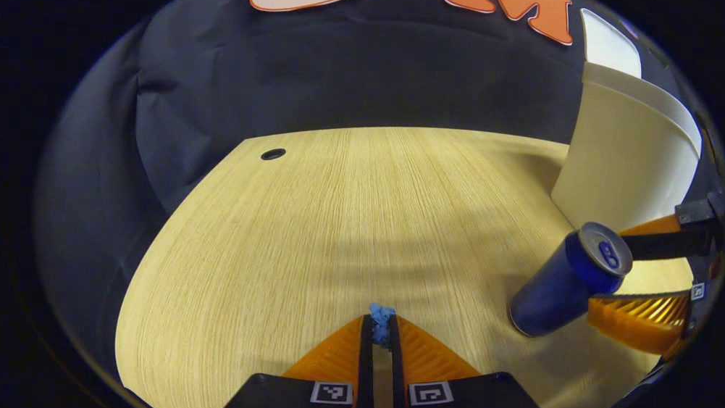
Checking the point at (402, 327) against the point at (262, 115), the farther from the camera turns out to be the point at (262, 115).
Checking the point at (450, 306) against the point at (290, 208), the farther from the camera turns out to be the point at (290, 208).
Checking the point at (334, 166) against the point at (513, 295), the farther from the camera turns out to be the point at (334, 166).
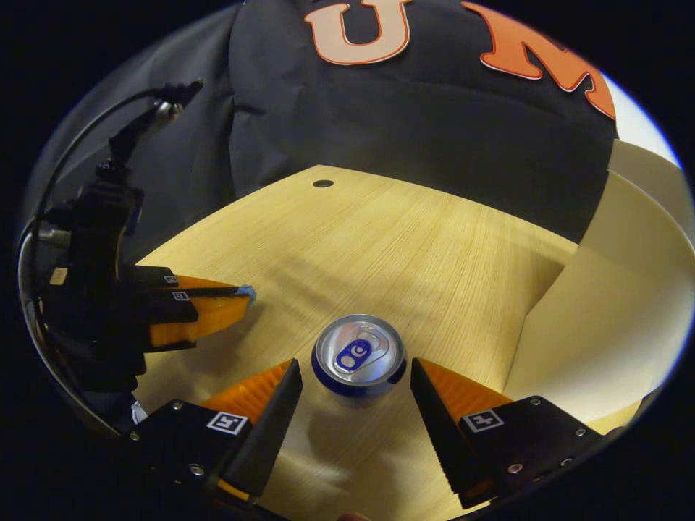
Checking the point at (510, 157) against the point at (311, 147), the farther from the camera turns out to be the point at (311, 147).
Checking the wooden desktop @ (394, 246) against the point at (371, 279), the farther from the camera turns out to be the wooden desktop @ (394, 246).
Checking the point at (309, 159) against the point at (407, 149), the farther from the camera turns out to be the point at (309, 159).
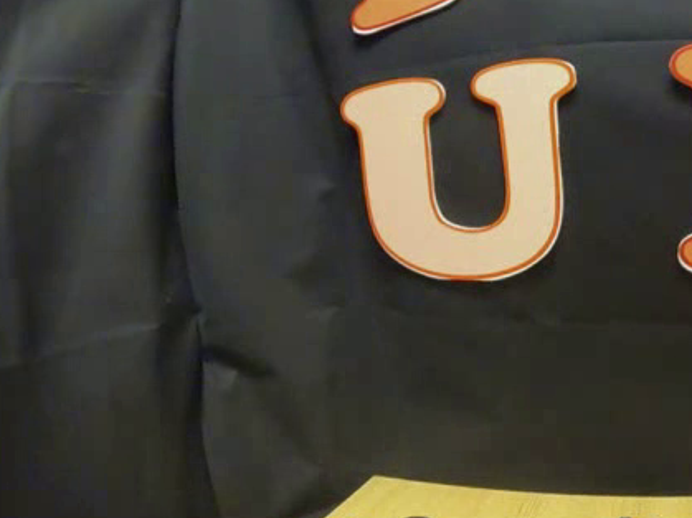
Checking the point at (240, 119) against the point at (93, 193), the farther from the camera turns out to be the point at (240, 119).
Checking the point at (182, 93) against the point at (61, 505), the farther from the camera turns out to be the point at (182, 93).
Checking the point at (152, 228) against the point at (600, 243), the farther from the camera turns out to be the point at (152, 228).
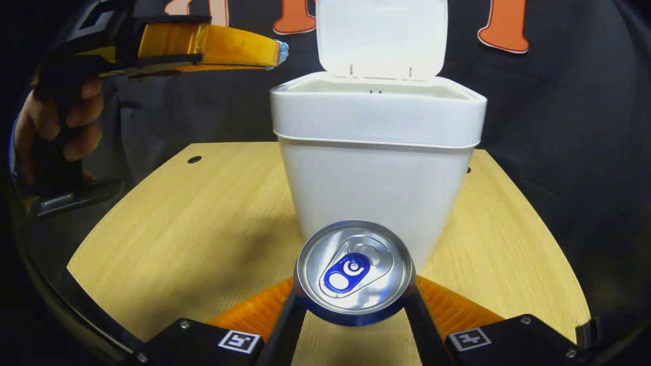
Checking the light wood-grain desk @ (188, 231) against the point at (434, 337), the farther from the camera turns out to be the light wood-grain desk @ (188, 231).
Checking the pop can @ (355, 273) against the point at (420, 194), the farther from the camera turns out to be the point at (420, 194).
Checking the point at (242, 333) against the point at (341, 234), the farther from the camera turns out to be the point at (341, 234).
